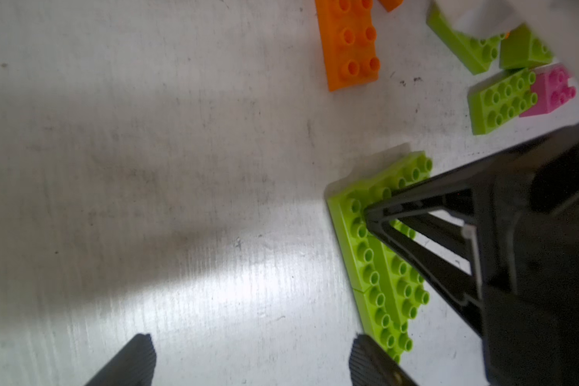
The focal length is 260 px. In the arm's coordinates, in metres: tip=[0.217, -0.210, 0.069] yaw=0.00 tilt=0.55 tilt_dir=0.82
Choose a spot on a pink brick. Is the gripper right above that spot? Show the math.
Pink brick: at (551, 91)
Spot straight below the gripper: (214, 288)
Offset right in the picture ≈ 0.273 m
Offset up in the picture ≈ 0.123 m
Picture right, in the arm's axes = (cos(yaw), sin(yaw)) = (cos(0.00), sin(0.00)) = (1.000, 0.000)
Picture up, in the arm's axes = (-sin(yaw), cos(yaw)) = (0.000, 1.000)
Move = offset right * picture right + offset up * picture up = 0.273 * (1.000, 0.000) + 0.123 * (0.000, 1.000) = (0.273, 0.123) m
Target = tip + move = (0.217, -0.210) + (0.273, 0.123) = (0.490, -0.087) m
Distance to move = sqrt(0.273^2 + 0.123^2) = 0.299 m
Lined up (within 0.02 m)? 0.299 >= 0.02, so no
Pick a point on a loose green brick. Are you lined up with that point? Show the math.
Loose green brick: at (497, 104)
Spot straight below the gripper: (214, 288)
Offset right in the picture ≈ 0.214 m
Offset up in the picture ≈ 0.109 m
Picture right, in the arm's axes = (cos(yaw), sin(yaw)) = (cos(0.00), sin(0.00)) = (1.000, 0.000)
Picture up, in the arm's axes = (-sin(yaw), cos(yaw)) = (0.000, 1.000)
Move = offset right * picture right + offset up * picture up = 0.214 * (1.000, 0.000) + 0.109 * (0.000, 1.000) = (0.214, 0.109) m
Target = tip + move = (0.217, -0.210) + (0.214, 0.109) = (0.431, -0.101) m
Distance to move = sqrt(0.214^2 + 0.109^2) = 0.240 m
Lined up (within 0.02 m)? 0.240 >= 0.02, so no
